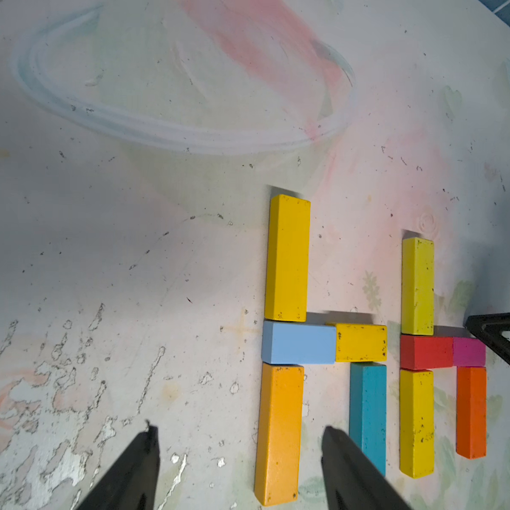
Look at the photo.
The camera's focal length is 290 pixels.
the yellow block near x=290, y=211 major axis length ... 8.8 cm.
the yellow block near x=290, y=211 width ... 3.2 cm.
